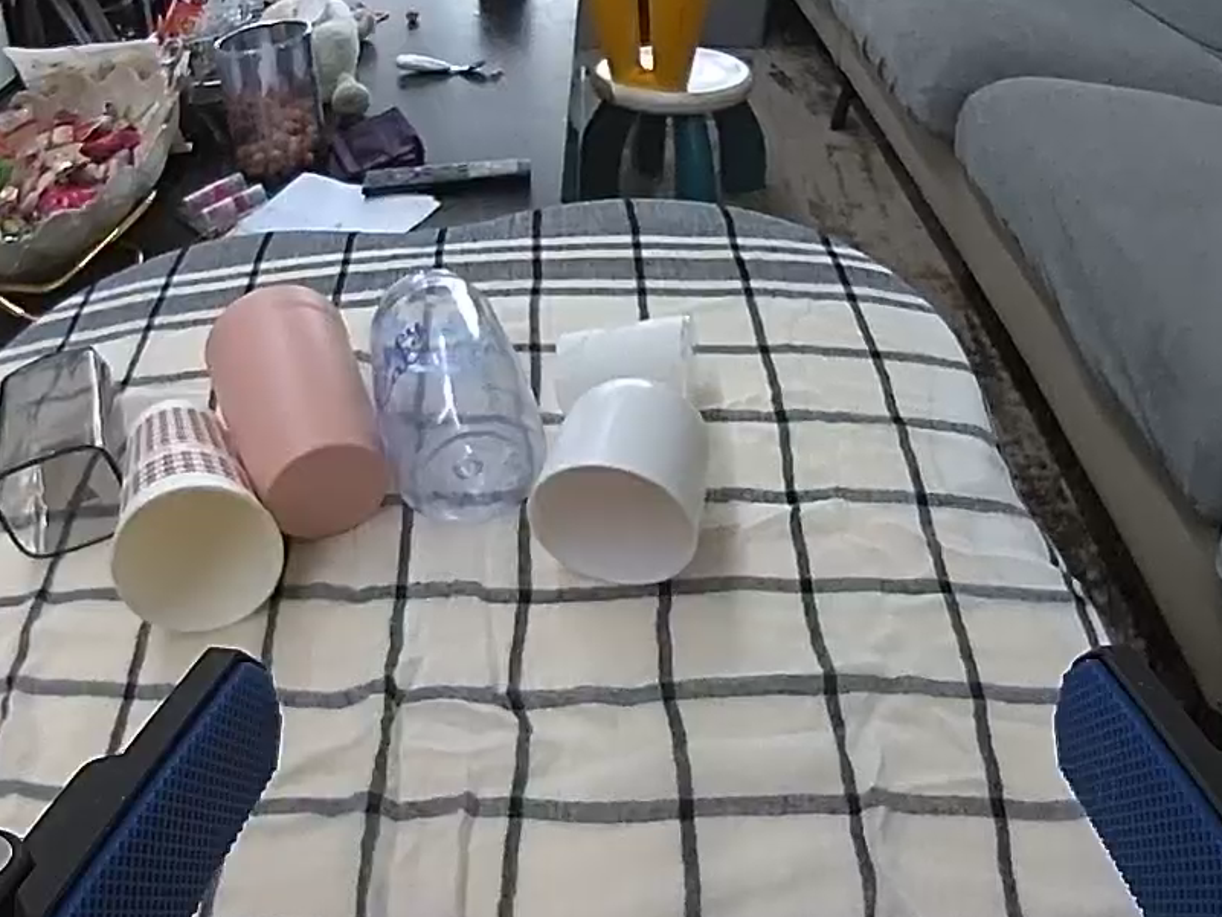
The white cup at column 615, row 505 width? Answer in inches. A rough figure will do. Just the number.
2
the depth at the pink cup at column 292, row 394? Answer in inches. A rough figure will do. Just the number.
15
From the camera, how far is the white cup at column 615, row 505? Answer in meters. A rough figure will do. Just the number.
0.35
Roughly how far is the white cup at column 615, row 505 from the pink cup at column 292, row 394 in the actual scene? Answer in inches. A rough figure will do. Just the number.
6
